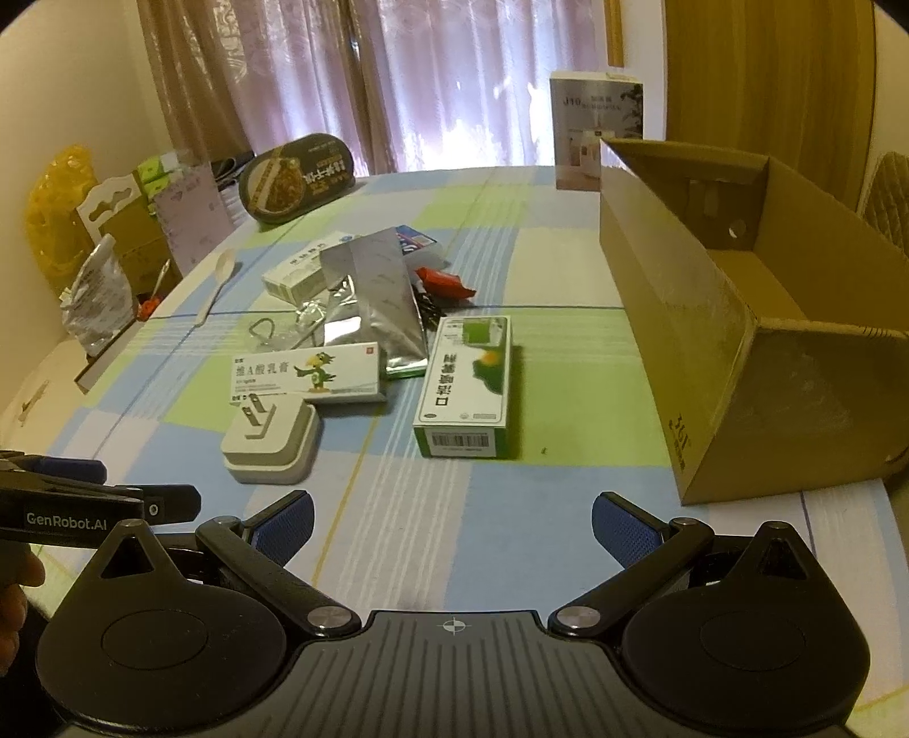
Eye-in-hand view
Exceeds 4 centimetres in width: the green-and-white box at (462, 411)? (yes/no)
Yes
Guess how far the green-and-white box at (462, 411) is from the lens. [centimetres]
25.8 centimetres
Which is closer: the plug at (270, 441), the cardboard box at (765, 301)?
The plug
